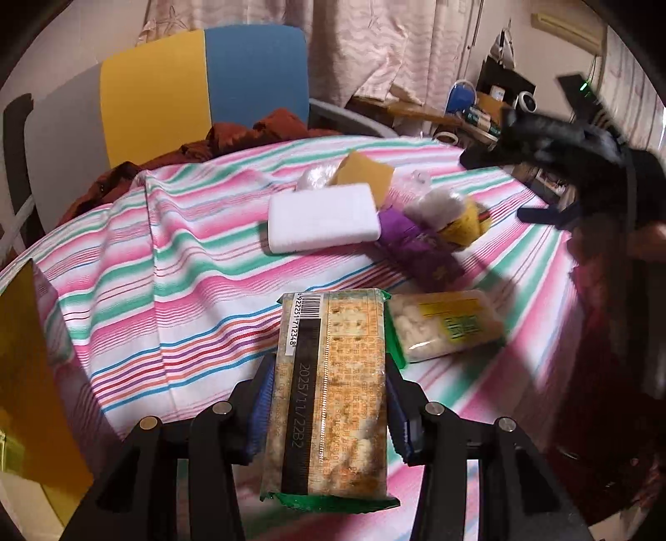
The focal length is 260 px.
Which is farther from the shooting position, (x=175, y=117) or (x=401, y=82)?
(x=401, y=82)

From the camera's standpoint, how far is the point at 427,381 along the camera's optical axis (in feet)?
0.513

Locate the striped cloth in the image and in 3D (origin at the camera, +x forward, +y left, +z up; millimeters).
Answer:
[200,283], at (179, 97, 5)

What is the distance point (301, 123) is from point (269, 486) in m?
0.515

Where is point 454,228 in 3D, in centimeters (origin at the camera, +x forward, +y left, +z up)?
(23.2, -12.9, 6.3)

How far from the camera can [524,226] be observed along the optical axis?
0.330 m

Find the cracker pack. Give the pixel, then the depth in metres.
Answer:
[329, 391], 0.096 metres

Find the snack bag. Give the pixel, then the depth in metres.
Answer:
(450,329), 0.163 metres

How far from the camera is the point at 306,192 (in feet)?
0.746

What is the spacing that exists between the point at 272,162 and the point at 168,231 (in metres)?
0.201

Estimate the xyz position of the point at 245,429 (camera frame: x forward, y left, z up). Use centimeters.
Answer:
(6.9, 2.5, -4.3)

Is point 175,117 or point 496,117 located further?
point 496,117

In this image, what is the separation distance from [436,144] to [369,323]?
62.5 cm

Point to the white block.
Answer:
[323,225]

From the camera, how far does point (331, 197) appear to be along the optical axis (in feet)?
0.732

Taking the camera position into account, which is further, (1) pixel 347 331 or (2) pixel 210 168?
(2) pixel 210 168

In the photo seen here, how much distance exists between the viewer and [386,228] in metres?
0.224

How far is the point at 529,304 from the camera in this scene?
0.213 m

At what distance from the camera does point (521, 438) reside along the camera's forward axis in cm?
5.2

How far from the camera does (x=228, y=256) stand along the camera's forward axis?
215mm

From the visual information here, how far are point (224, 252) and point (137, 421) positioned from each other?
0.524 ft
